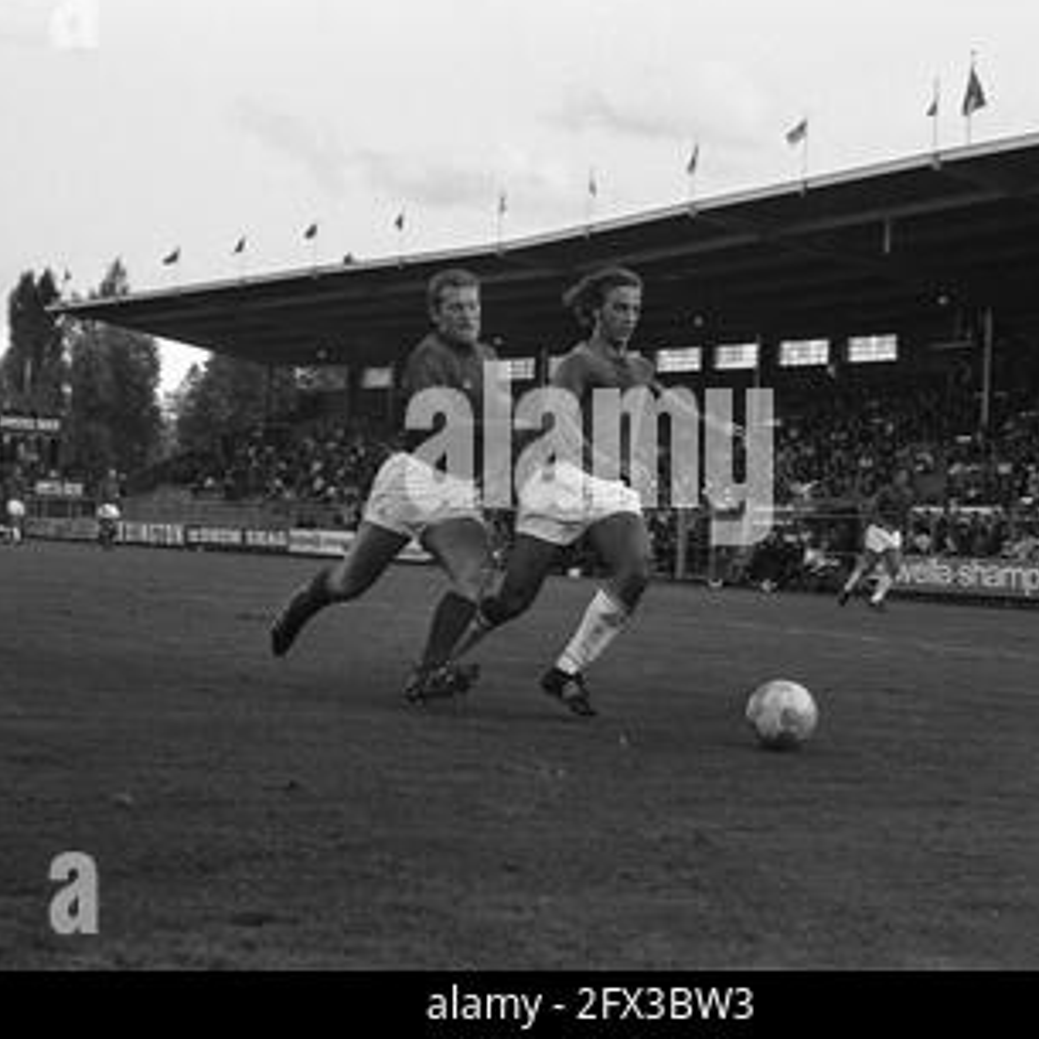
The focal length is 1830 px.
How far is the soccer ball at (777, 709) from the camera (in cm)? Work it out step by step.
Edge pixels: (744, 713), (819, 713)
Real size: about 30.5 cm
Size in pixels = 819 - 744 = 75 px
Depth = focal length * real size / size in pixels = 1830 * 30.5 / 75 = 744.2 cm
